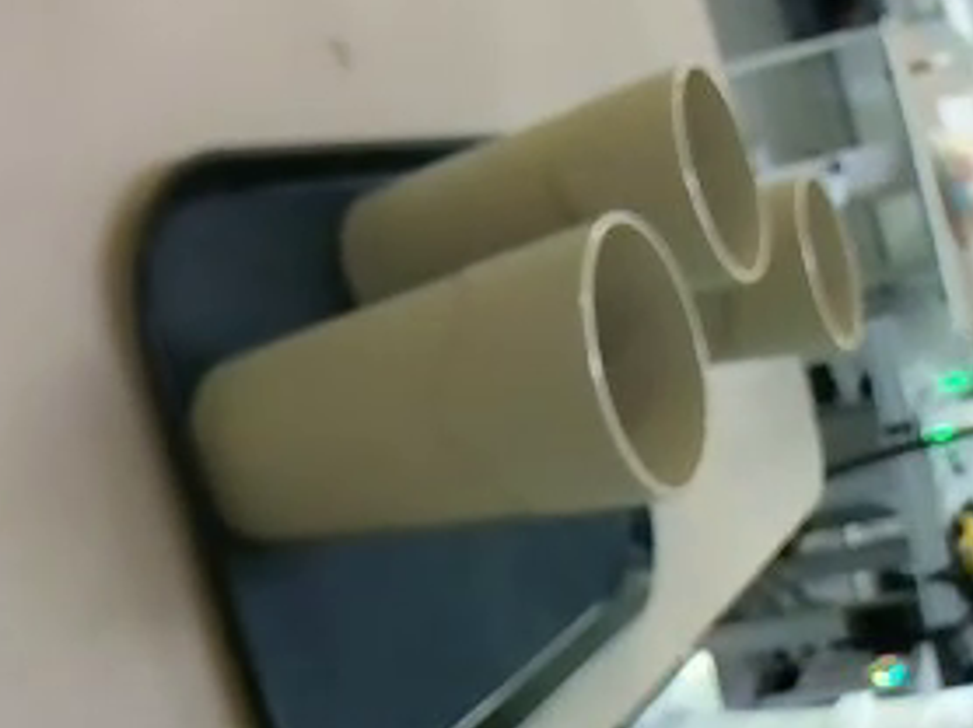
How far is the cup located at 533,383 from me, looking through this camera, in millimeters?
344 mm.
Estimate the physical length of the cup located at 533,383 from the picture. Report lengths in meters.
0.168 m.
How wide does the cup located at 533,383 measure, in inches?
2.8 in.
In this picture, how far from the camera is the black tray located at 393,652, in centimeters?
50.0 cm.
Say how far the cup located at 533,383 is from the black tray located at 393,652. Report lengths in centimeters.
19.3 cm.
